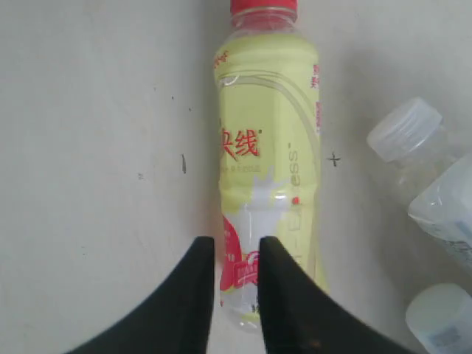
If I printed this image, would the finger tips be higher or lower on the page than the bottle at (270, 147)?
Lower.

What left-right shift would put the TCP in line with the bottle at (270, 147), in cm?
Right 1.9 cm.

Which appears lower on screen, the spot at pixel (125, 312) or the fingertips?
The spot at pixel (125, 312).

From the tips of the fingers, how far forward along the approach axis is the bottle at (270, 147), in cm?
About 9.0 cm.

